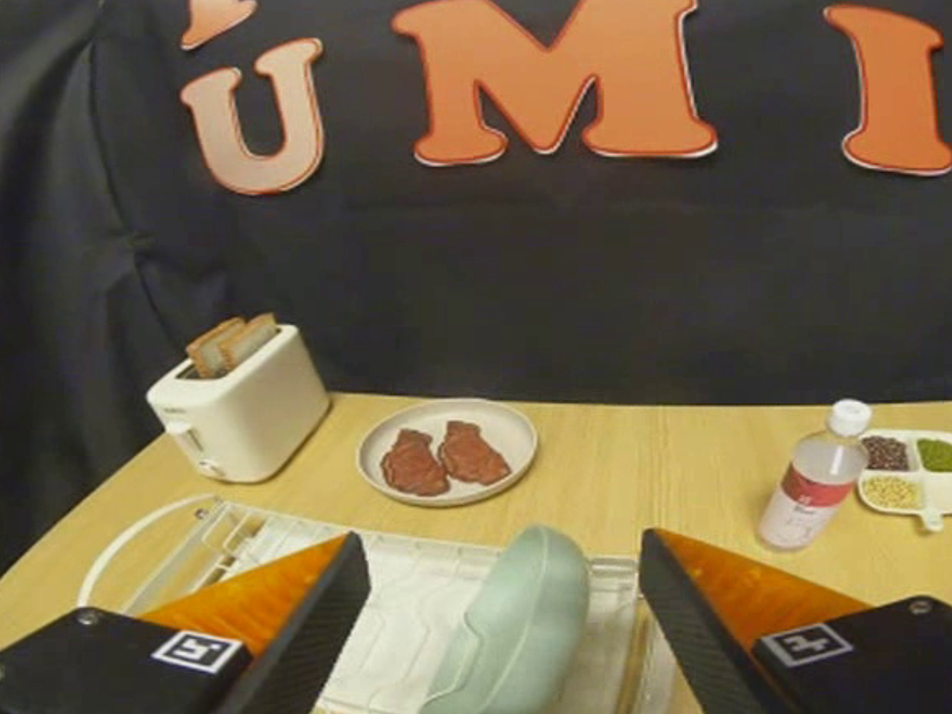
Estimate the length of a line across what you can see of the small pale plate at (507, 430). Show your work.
Physical size ≈ 19.5 cm
Edge pixels: (356, 460), (535, 445)
Apparent size = sqrt((535 - 356)^2 + (460 - 445)^2) = 180 px
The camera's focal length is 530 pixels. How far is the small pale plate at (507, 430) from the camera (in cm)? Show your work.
Depth = focal length * physical size / apparent size = 530 * 19.5 / 180 = 57.4 cm
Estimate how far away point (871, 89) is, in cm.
38.2
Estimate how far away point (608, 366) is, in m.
0.681
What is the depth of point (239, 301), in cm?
84.5
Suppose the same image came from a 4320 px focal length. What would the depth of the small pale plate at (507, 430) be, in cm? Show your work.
Depth = focal length * physical size / apparent size = 4320 * 19.5 / 180 = 468.0 cm
